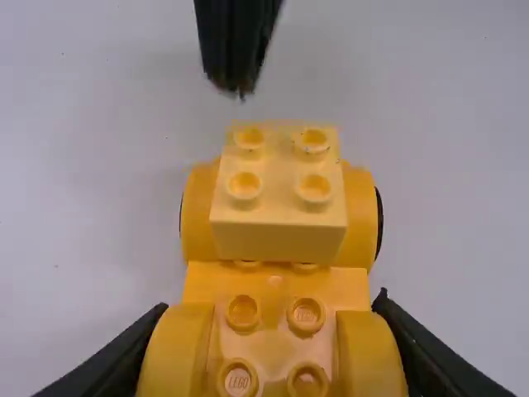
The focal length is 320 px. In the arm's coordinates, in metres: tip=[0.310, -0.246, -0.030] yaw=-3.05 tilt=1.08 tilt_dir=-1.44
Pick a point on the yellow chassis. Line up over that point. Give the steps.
Yellow chassis: at (278, 285)
Going straight down, the gripper lands at: (273, 318)
Offset right in the image ~ 0.002 m
Offset up in the image ~ 0.005 m
Image right, in the arm's axes = (cos(yaw), sin(yaw)) = (cos(-3.05), sin(-3.05)) = (-0.996, -0.091)
Image up, in the arm's axes = (-sin(yaw), cos(yaw)) = (0.091, -0.996)
Move = offset right * image right + offset up * image up = 0.002 * (-0.996, -0.091) + 0.005 * (0.091, -0.996) = (-0.002, -0.005) m
Goal = tip + move = (0.310, -0.246) + (-0.002, -0.005) = (0.308, -0.251) m
Length of the move = sqrt((-0.002)**2 + (-0.005)**2) = 0.005 m
Lined up before moving (within 0.02 m)? 0.005 < 0.02, so yes
